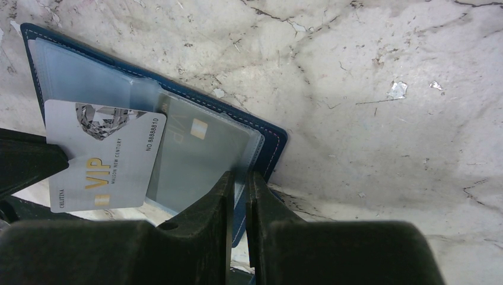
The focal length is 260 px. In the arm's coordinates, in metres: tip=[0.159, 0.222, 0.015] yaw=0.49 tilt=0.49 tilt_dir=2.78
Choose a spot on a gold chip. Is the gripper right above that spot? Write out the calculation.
Gold chip: at (199, 129)
Going straight down, the gripper lands at: (245, 170)
Error right in the image ≈ -0.024 m
Error up in the image ≈ 0.027 m
Image right, in the arm's axes = (cos(yaw), sin(yaw)) = (cos(0.49), sin(0.49)) = (0.882, 0.471)
Image up, in the arm's axes = (-sin(yaw), cos(yaw)) = (-0.471, 0.882)
Move = error right × image right + error up × image up = -0.024 × (0.882, 0.471) + 0.027 × (-0.471, 0.882) = (-0.034, 0.013) m
Target = tip + move = (0.159, 0.222) + (-0.034, 0.013) = (0.125, 0.235) m
Distance to move = √((-0.034)² + 0.013²) = 0.036 m
Lined up (within 0.02 m)? 0.036 ≥ 0.02, so no
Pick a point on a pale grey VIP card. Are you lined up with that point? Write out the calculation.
Pale grey VIP card: at (104, 157)
Going straight down, the gripper lands at: (245, 170)
Error right in the image ≈ -0.074 m
Error up in the image ≈ 0.011 m
Image right, in the arm's axes = (cos(yaw), sin(yaw)) = (cos(0.49), sin(0.49)) = (0.882, 0.471)
Image up, in the arm's axes = (-sin(yaw), cos(yaw)) = (-0.471, 0.882)
Move = error right × image right + error up × image up = -0.074 × (0.882, 0.471) + 0.011 × (-0.471, 0.882) = (-0.070, -0.025) m
Target = tip + move = (0.159, 0.222) + (-0.070, -0.025) = (0.089, 0.197) m
Distance to move = √((-0.070)² + (-0.025)²) = 0.074 m
Lined up (within 0.02 m)? 0.074 ≥ 0.02, so no
